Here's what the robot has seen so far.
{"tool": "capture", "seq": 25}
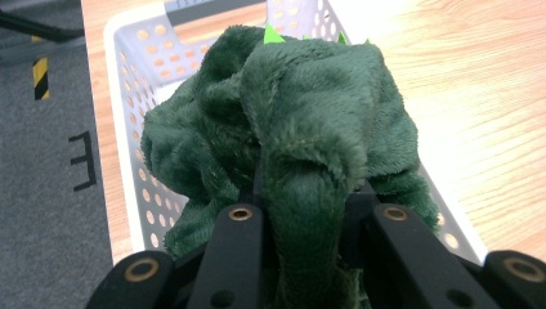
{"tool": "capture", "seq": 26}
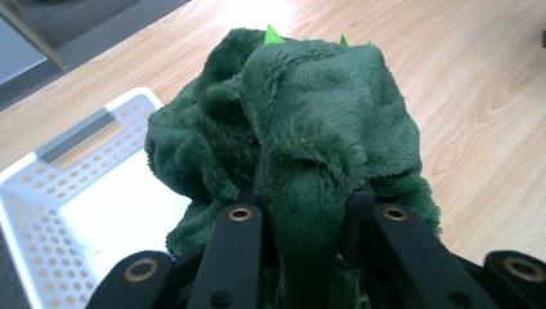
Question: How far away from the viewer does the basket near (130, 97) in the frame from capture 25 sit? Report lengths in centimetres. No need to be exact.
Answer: About 20 cm.

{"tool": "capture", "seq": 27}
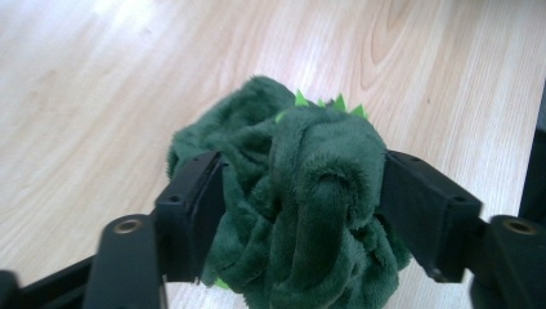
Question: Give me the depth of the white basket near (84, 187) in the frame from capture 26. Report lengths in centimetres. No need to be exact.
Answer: Somewhere near 33 cm.

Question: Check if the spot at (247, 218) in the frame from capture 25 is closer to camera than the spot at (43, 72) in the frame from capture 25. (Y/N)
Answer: Y

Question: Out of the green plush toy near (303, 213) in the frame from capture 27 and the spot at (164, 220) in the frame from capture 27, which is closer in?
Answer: I'd say the spot at (164, 220) in the frame from capture 27.

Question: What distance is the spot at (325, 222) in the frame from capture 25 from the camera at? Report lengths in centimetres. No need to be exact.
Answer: The depth is 7 cm.

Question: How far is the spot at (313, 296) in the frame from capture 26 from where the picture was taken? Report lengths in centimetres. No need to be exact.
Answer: Maybe 8 cm.

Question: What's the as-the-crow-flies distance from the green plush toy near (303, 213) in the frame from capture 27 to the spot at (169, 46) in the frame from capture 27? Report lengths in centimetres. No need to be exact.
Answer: The distance is about 23 cm.

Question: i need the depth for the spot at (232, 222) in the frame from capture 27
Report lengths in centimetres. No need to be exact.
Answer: Around 17 cm.

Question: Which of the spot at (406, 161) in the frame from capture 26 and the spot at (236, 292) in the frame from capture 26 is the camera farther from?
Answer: The spot at (406, 161) in the frame from capture 26 is more distant.

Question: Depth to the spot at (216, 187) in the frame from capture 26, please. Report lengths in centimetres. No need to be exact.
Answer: It's about 11 cm away.

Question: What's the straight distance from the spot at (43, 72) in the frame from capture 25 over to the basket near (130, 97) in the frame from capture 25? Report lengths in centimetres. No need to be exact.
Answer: My estimate is 116 cm.

